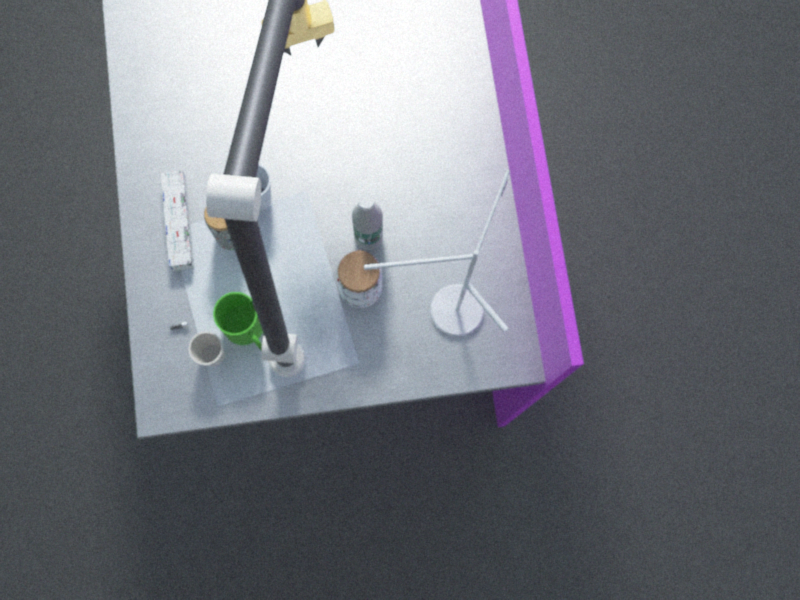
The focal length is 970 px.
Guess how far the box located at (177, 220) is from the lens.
Approx. 1.95 meters.
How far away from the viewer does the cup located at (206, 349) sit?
Approx. 1.93 meters.
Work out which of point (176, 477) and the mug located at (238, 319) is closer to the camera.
The mug located at (238, 319).
